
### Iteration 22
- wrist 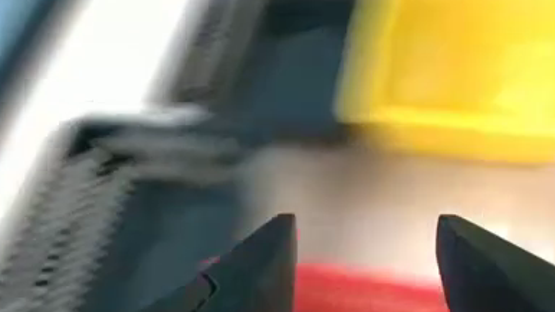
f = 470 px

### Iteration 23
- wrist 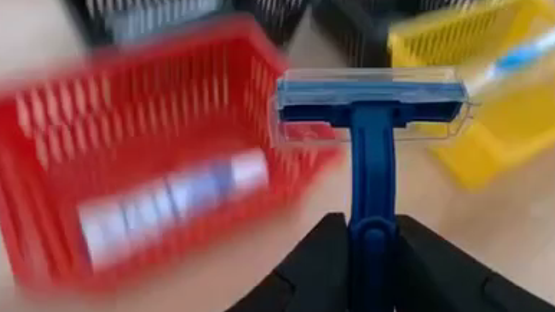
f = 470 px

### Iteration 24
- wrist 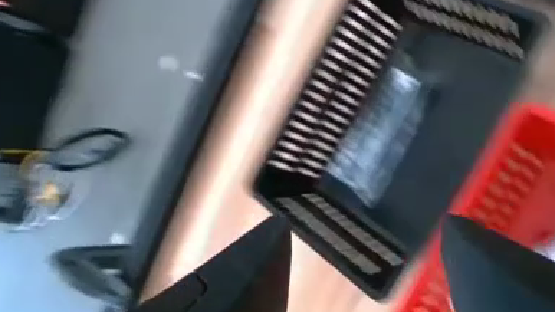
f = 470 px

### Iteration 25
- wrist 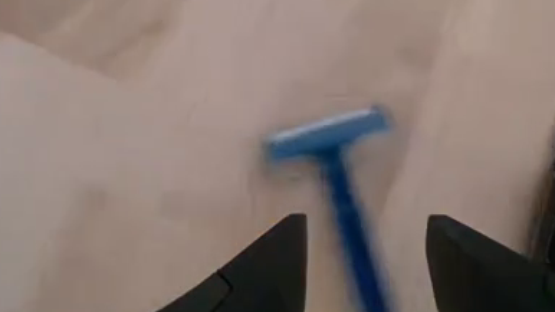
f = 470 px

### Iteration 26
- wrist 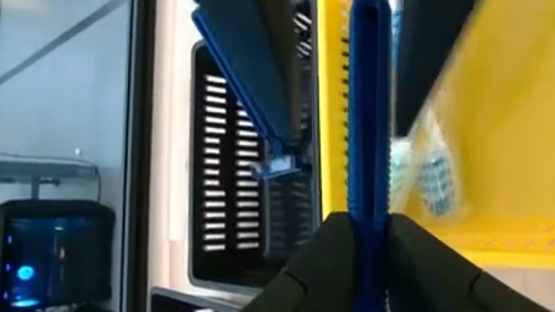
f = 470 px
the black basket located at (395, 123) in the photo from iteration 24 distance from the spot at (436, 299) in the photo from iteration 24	11 centimeters
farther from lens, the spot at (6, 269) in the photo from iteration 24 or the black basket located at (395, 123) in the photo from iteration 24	The spot at (6, 269) in the photo from iteration 24
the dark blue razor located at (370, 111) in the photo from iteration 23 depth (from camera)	11 centimeters
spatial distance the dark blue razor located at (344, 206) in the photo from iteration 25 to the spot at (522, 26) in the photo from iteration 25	10 centimeters
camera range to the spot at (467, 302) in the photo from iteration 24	9 centimeters
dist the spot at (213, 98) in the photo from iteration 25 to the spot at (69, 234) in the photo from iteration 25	6 centimeters
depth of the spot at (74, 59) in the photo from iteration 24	242 centimeters
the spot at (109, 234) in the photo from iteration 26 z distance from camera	260 centimeters
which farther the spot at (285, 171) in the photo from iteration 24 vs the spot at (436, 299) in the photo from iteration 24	The spot at (285, 171) in the photo from iteration 24
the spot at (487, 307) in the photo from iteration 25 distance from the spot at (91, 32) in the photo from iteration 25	14 centimeters
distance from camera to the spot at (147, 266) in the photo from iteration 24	41 centimeters
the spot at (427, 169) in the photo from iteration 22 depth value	26 centimeters
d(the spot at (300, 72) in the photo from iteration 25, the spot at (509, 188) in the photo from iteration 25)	9 centimeters
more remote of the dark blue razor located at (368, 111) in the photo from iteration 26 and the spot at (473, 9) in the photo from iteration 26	The dark blue razor located at (368, 111) in the photo from iteration 26
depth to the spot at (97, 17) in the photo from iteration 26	300 centimeters
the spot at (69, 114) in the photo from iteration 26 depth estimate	321 centimeters
